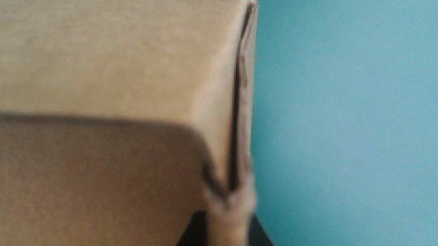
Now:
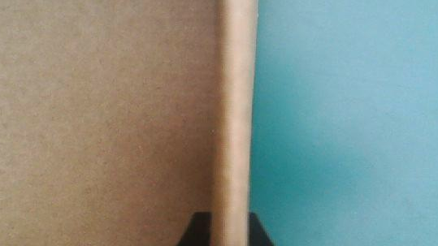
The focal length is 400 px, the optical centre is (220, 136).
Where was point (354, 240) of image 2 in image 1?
out of view
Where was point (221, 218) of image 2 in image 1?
moved
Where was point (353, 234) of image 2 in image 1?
out of view
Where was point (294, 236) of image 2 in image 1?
out of view
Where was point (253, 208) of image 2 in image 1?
out of view
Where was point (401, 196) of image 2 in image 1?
out of view
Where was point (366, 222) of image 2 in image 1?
out of view
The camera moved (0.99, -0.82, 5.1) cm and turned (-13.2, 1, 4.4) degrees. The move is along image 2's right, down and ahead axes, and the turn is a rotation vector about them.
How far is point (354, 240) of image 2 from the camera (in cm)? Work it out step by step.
Same point in image 1: out of view, so can't triangulate
Depth by eye: about 17.1 cm
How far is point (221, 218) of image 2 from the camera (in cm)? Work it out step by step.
Same point in image 1: it moved, so can't triangulate
Depth by eye: about 7.1 cm
